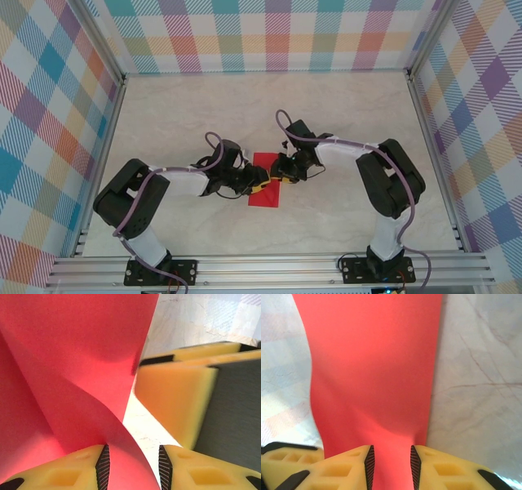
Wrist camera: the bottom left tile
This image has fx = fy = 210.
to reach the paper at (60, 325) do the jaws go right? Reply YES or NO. NO
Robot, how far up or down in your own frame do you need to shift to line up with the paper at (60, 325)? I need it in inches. up by 2.1
